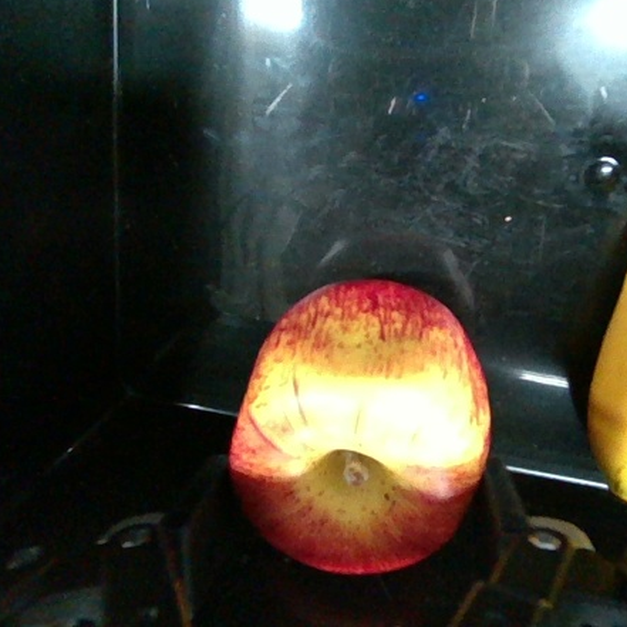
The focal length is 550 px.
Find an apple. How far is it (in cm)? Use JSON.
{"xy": [361, 438], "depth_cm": 12.6}
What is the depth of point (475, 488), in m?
0.144
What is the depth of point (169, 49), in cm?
16.2
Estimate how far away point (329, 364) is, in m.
0.130
